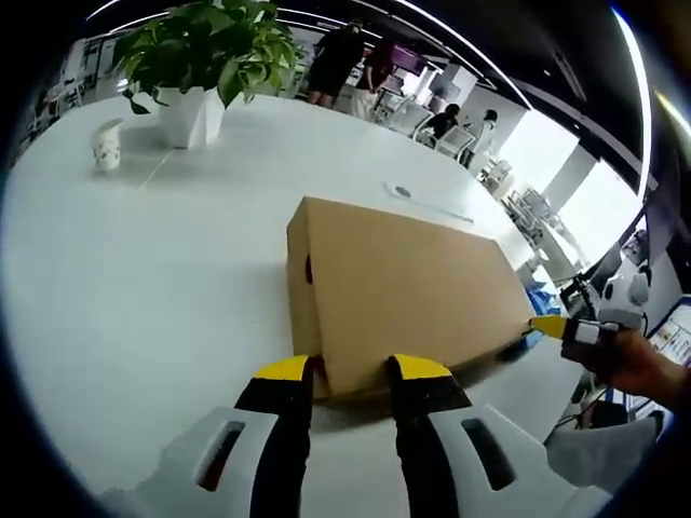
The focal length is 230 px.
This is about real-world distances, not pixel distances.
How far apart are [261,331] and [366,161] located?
1.567 ft

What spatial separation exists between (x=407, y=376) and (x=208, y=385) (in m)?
0.159

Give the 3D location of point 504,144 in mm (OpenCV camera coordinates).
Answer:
(3620, -2715, 4089)

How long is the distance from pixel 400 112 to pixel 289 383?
2588 millimetres

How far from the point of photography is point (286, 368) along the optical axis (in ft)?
0.306

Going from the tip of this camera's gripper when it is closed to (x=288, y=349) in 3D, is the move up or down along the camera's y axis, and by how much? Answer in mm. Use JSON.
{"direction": "down", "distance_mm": 33}

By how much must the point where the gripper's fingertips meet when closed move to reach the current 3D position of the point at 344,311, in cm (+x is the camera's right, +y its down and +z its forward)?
(-0.3, -1.9, 0.5)

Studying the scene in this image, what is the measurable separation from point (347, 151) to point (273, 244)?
1.243 ft

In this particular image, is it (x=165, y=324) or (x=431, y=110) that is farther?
(x=431, y=110)

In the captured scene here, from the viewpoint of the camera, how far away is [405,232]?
19.0 cm

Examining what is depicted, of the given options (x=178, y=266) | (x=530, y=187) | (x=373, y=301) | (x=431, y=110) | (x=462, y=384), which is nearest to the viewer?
(x=373, y=301)

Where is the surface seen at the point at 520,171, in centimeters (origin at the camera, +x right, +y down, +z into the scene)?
(368.6, -190.0, 376.8)

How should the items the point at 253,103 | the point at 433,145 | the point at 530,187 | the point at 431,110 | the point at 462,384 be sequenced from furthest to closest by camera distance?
the point at 530,187
the point at 431,110
the point at 433,145
the point at 253,103
the point at 462,384

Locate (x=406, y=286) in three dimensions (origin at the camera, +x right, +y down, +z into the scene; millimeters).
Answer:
(37, 21, 157)

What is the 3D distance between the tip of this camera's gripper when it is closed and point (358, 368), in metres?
0.017

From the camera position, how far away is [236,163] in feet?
1.099

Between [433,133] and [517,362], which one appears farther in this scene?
[433,133]

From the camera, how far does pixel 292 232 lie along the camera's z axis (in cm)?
18.0

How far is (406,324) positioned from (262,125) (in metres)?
0.567

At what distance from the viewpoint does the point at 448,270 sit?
0.612 ft

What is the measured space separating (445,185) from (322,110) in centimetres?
54.8

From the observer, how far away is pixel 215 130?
0.347 meters

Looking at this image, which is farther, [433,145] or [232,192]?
[433,145]

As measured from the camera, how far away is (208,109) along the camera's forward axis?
27.9cm

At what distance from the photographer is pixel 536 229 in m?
2.893

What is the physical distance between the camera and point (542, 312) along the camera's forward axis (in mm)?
343

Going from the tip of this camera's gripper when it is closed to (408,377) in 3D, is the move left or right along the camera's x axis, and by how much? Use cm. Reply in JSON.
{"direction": "right", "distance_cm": 2.6}
